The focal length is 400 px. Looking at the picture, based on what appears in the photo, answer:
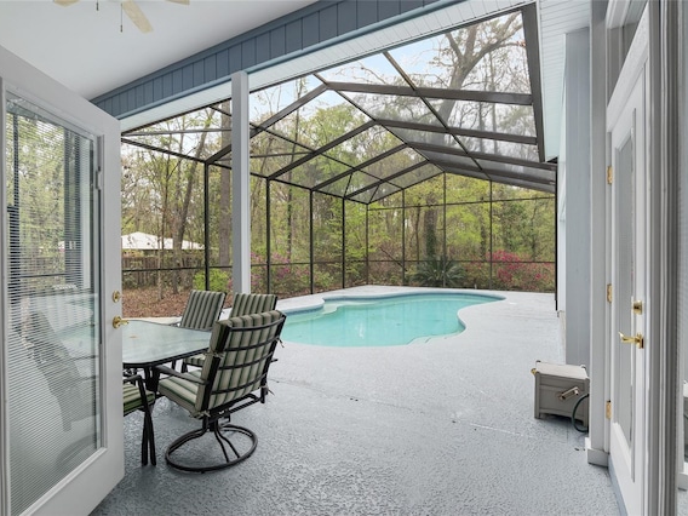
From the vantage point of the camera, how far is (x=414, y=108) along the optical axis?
6664 mm

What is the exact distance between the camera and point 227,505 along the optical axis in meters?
1.96

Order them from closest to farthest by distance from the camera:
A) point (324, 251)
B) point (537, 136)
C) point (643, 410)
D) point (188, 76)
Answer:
point (643, 410), point (188, 76), point (537, 136), point (324, 251)

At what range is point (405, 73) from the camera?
5.27 meters

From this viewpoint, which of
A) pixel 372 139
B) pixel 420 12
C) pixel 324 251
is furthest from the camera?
pixel 324 251

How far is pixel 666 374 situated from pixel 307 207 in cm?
1169

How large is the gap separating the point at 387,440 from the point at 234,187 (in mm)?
3160

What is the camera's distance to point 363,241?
1409cm

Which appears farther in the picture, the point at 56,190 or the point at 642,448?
the point at 56,190

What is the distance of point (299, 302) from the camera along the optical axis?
968 cm

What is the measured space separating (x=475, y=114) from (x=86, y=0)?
521 cm

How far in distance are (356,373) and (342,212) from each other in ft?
31.3

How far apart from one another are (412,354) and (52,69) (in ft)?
17.7

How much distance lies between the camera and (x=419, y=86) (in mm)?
5673

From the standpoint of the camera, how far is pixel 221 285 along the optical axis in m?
10.8

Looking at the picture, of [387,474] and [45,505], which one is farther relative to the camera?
[387,474]

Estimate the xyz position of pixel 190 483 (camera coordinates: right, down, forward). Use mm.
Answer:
(-830, 1223, 2149)

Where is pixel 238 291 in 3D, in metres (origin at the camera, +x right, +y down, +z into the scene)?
(-1.19, 0.37, 4.45)

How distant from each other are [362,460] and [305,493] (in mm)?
442

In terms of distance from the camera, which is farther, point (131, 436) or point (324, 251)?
point (324, 251)

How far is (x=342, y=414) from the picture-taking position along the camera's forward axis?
3.04 meters

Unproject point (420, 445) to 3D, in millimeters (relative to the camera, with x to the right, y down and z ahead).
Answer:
(495, 1205, 2551)

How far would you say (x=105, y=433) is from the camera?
79.5 inches
